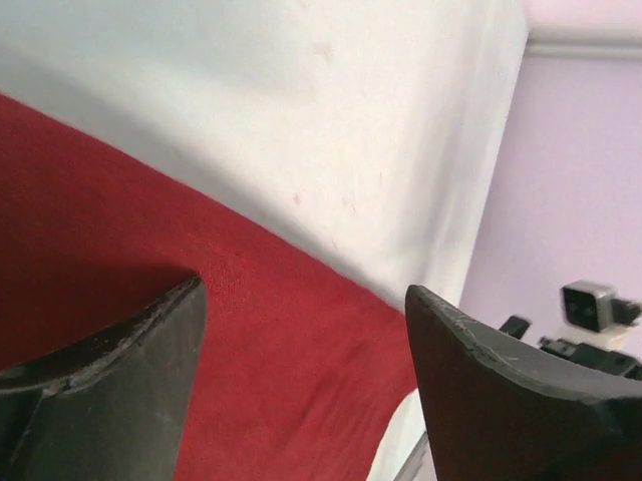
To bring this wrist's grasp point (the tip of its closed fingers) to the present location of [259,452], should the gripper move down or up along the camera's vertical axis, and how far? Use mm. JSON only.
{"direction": "down", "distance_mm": 103}

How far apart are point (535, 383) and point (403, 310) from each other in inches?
14.97

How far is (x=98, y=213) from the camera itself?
118mm

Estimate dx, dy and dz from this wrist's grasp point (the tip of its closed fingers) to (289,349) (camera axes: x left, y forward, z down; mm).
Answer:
(13, 93, 43)

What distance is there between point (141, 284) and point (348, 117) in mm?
148

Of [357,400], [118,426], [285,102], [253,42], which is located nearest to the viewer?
[118,426]

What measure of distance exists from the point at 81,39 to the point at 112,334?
0.243 feet

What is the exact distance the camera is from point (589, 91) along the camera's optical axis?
0.66 m

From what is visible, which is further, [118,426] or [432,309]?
[432,309]

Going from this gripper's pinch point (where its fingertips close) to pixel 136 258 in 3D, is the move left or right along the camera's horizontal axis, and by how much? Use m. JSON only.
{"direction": "left", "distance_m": 0.053}

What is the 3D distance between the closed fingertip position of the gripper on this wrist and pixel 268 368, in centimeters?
9.5

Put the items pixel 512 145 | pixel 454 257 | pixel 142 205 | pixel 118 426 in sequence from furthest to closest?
pixel 512 145 → pixel 454 257 → pixel 142 205 → pixel 118 426

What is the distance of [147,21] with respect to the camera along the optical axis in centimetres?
12.1

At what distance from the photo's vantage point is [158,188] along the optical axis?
135 millimetres

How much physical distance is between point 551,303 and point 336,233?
0.59 m

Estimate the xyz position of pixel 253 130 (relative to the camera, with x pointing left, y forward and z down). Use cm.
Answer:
(2.7, 17.3, -4.4)

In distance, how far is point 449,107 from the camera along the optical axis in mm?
397

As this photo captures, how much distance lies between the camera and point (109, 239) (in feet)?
0.41

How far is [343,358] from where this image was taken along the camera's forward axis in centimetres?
32.1

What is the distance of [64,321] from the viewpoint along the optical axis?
0.12m

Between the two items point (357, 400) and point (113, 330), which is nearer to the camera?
point (113, 330)

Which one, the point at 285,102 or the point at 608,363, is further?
the point at 608,363

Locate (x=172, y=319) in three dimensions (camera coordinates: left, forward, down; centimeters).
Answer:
(3.9, 11.0, 2.0)

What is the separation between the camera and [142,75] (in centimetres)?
12.4

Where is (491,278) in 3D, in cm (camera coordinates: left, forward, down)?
(-29.5, 75.6, 6.6)

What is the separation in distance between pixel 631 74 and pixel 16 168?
77.9 centimetres

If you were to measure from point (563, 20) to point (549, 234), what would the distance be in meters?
0.32
